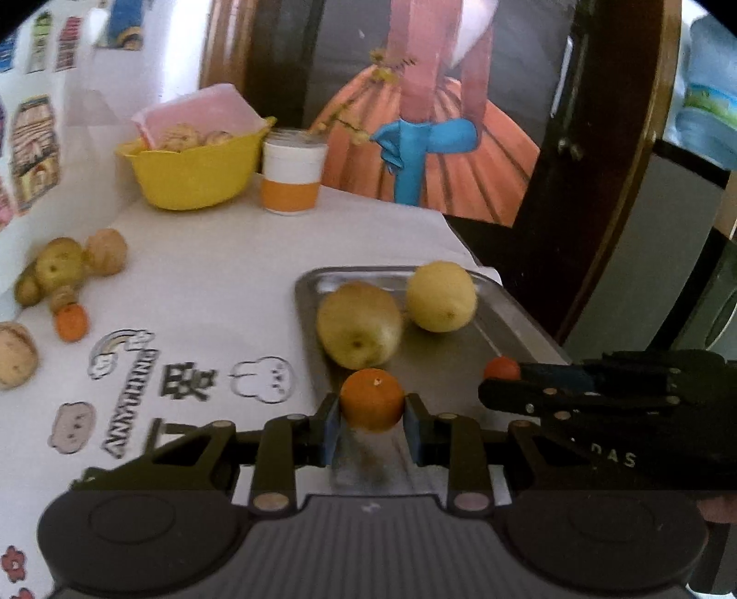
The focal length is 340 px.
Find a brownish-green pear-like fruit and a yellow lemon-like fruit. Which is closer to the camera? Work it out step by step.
Brownish-green pear-like fruit: pixel (359, 325), depth ≈ 20.3 cm
Yellow lemon-like fruit: pixel (441, 297), depth ≈ 24.7 cm
Comparison: 20.3 < 24.7
Closer to the camera: brownish-green pear-like fruit
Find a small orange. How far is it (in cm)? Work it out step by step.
Pixel: (372, 399)
Endpoints: (366, 431), (376, 368)
Apparent span = √((376 − 366)² + (431 − 368)²) = 64 px
Physical span ≈ 2.8 cm
Depth = focal length × physical span ÷ apparent span = 340 × 2.8 ÷ 64 = 14.9 cm
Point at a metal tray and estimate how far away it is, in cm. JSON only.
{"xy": [516, 318], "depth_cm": 30.0}
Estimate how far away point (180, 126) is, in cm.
29.8
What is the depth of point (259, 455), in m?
0.079
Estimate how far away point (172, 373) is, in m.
0.194
